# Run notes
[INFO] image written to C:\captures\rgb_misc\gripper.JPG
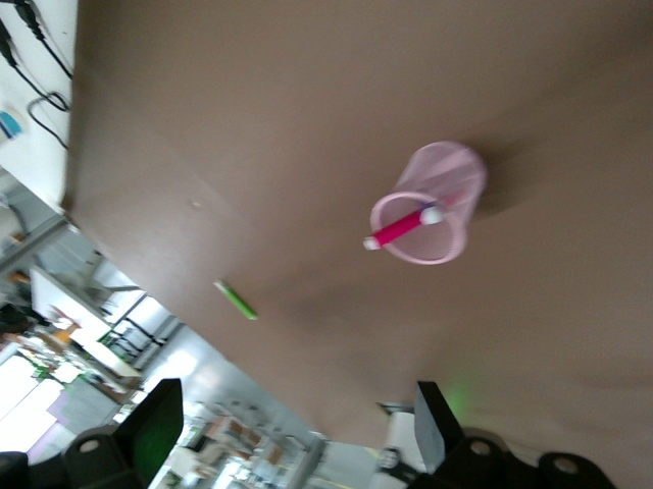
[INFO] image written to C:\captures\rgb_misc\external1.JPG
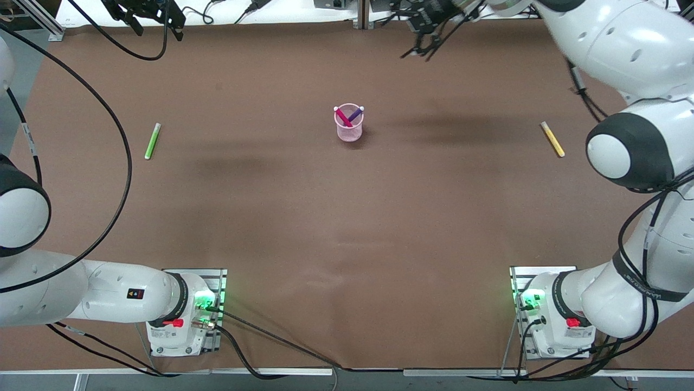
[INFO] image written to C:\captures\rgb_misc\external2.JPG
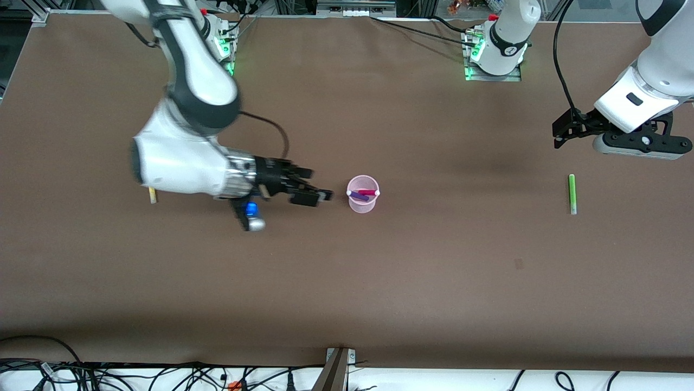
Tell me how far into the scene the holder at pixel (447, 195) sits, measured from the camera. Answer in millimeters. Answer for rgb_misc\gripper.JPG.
Estimated at 355 millimeters.
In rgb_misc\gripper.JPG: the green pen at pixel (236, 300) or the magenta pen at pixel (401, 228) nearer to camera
Looks like the magenta pen.
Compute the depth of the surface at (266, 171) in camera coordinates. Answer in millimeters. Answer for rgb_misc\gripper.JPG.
It's about 586 millimeters away.
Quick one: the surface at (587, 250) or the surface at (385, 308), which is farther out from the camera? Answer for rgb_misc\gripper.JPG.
The surface at (385, 308) is more distant.
